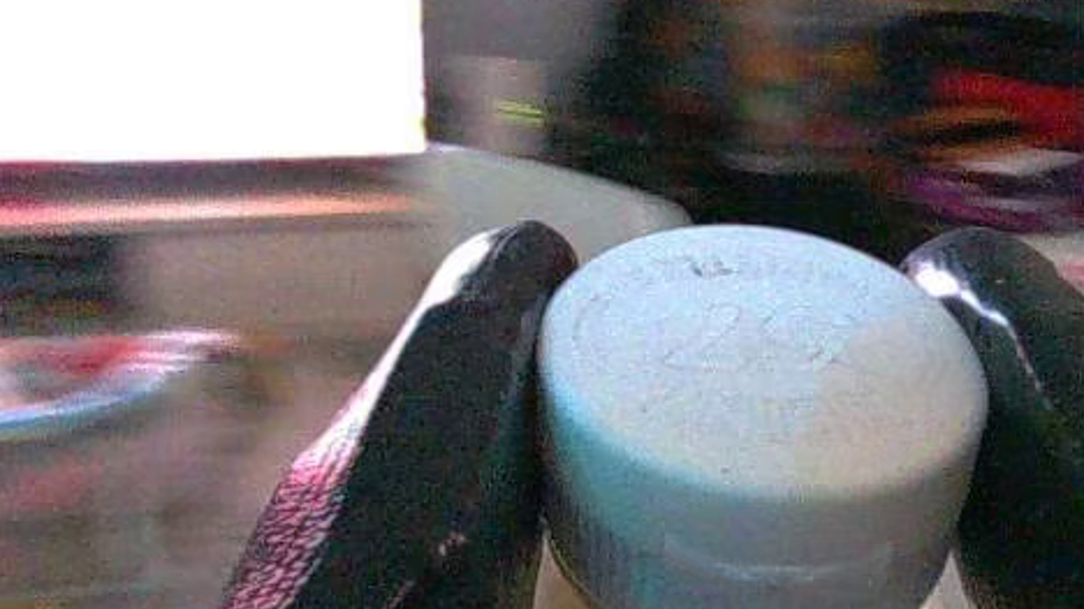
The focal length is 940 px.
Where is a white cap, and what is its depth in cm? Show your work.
Pixel: (765, 404)
Opposite edges: (547, 448), (976, 448)
Size in pixels = 976 - 547 = 429 px
Real size ~ 3.2 cm
Depth = focal length * real size / size in pixels = 940 * 3.2 / 429 = 7.0 cm
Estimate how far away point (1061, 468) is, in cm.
6.3
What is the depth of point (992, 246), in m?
0.085
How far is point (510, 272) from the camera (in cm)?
8.3
